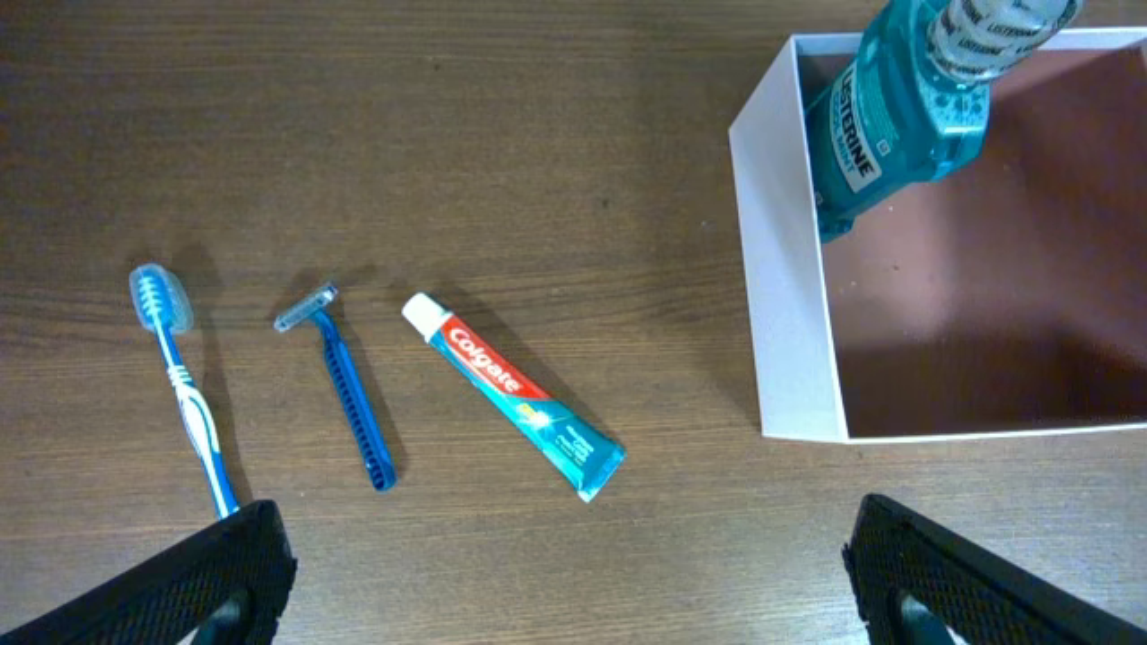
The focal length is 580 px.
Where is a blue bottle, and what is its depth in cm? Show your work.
Location: (898, 117)
Opposite edges: (859, 51), (981, 143)
Apparent size = √((981 − 859)² + (143 − 51)²) = 153 px
Real size ≈ 6.6 cm
Distance from the camera = focal length × real size / apparent size = 580 × 6.6 / 153 = 25.0 cm
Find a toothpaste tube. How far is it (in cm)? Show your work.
Location: (579, 450)
Opposite edges: (423, 294), (608, 479)
Apparent size = √((608 − 423)² + (479 − 294)²) = 262 px
Real size ≈ 14.2 cm
Distance from the camera = focal length × real size / apparent size = 580 × 14.2 / 262 = 31.4 cm
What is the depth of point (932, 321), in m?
0.347
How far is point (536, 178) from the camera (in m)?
0.351
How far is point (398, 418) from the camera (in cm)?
32.3
